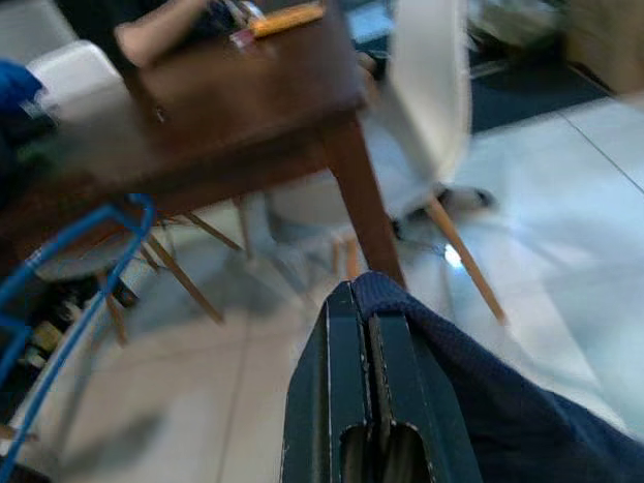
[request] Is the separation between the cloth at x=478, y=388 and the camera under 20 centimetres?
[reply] Yes
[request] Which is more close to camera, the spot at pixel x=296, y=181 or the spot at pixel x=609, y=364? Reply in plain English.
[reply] The spot at pixel x=296, y=181, by the look of it.
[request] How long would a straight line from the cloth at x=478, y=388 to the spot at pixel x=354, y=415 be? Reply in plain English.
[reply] Looks like 4.1 centimetres.
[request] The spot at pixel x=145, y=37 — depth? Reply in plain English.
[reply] That's 102.1 centimetres.
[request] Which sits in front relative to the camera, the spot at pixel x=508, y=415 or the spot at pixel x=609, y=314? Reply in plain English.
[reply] The spot at pixel x=508, y=415.
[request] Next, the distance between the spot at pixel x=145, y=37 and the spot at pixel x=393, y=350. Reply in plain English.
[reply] I'd say 116.5 centimetres.
